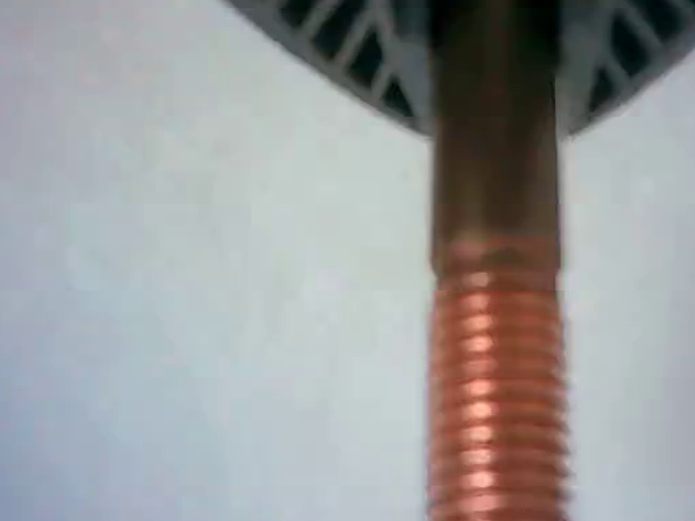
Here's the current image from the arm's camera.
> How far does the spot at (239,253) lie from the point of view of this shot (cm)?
Its depth is about 17.6 centimetres.
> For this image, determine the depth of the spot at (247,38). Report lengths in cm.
Its depth is about 14.5 centimetres.
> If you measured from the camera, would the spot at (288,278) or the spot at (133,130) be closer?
The spot at (133,130) is closest.
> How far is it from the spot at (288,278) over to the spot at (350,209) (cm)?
About 2.9 centimetres.
